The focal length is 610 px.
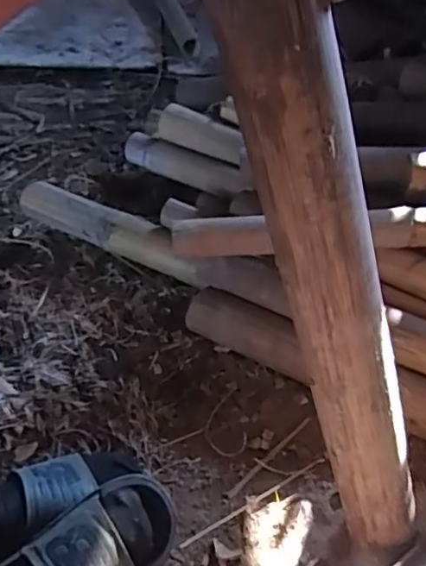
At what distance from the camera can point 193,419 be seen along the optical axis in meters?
0.811

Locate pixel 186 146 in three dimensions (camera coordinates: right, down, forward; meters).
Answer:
(-0.047, -0.246, 1.126)

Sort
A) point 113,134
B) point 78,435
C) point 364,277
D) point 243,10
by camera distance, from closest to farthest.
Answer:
1. point 243,10
2. point 364,277
3. point 78,435
4. point 113,134

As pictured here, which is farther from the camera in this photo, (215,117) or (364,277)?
(215,117)

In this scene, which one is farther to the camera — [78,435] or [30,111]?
[30,111]

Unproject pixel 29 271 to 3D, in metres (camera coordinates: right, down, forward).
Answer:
(-0.312, -0.018, 1.063)

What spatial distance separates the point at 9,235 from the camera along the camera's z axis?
1.145m

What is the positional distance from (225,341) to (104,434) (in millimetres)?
212

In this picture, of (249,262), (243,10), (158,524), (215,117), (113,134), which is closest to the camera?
(243,10)

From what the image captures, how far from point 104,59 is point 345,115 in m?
1.429

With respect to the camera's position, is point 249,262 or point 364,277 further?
point 249,262

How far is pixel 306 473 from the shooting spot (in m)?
0.747

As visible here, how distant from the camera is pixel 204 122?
1.126 metres

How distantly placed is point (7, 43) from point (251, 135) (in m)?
1.542

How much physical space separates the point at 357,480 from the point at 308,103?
36.3 centimetres

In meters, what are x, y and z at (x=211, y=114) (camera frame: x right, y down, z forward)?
(-0.002, -0.309, 1.147)

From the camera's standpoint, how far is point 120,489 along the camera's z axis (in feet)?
2.046

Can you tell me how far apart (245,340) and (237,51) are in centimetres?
51.7

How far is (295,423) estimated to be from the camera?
812 mm

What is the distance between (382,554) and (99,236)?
2.200ft

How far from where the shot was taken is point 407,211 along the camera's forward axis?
0.859 meters

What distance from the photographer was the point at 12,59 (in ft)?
5.635

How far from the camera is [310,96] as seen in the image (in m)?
0.394
